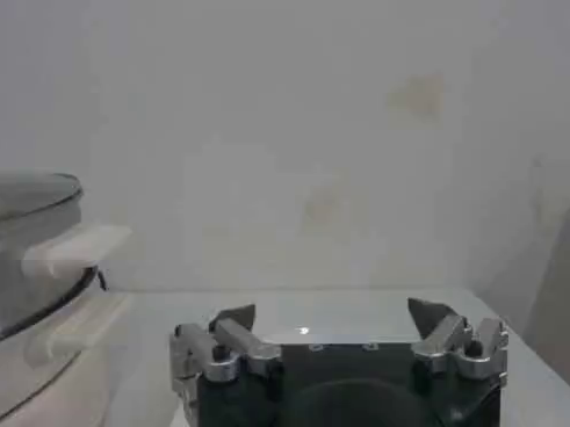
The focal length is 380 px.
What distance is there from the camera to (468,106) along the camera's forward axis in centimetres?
54.1

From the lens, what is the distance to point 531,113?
0.541 metres

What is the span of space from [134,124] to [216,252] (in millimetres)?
221

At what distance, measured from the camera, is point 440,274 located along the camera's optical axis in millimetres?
597

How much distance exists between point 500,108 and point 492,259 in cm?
23.9

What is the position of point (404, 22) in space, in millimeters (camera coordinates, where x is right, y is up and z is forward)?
(166, 265, 515)

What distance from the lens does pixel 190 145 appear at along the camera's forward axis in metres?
0.567

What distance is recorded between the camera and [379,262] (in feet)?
1.945

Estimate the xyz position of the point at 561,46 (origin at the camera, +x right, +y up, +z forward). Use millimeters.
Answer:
(403, 244, 518)

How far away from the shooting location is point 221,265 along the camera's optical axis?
0.596 metres

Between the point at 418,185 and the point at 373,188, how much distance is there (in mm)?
71

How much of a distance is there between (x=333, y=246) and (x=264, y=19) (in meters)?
0.339

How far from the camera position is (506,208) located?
574mm

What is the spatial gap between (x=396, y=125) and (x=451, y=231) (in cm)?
19.0

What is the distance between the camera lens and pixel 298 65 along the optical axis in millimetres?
532

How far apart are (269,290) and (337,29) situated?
0.396 m

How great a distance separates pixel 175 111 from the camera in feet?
1.820

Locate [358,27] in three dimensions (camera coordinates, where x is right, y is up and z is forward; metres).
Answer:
(0.102, 0.257, 0.518)
